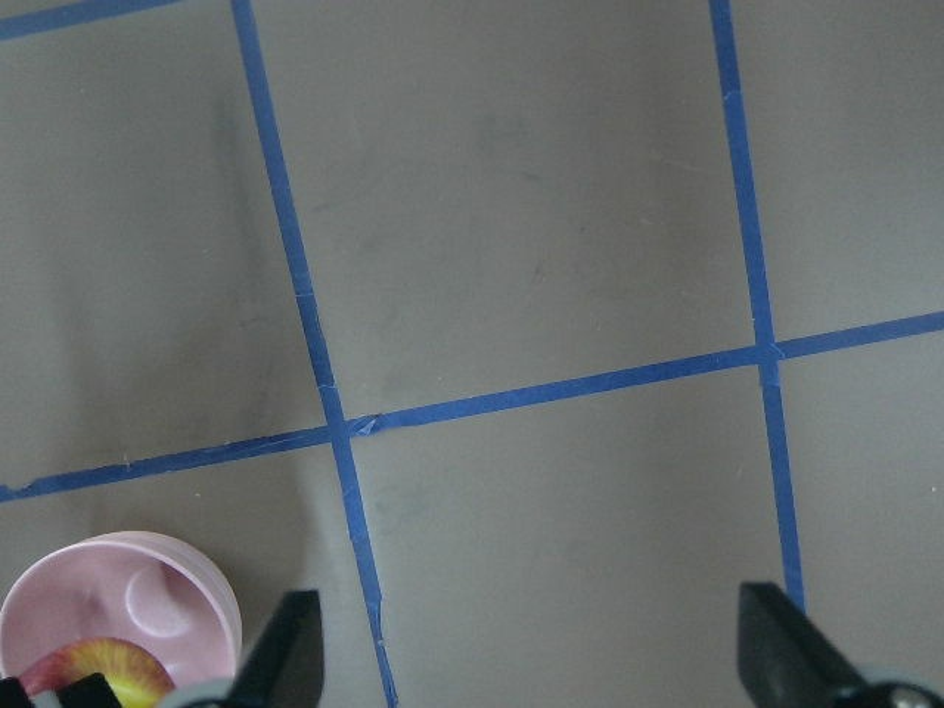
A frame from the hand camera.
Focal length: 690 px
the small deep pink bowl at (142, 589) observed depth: 38.9 cm.
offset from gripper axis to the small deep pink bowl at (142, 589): Left by 20.3 cm, then down by 9.8 cm.
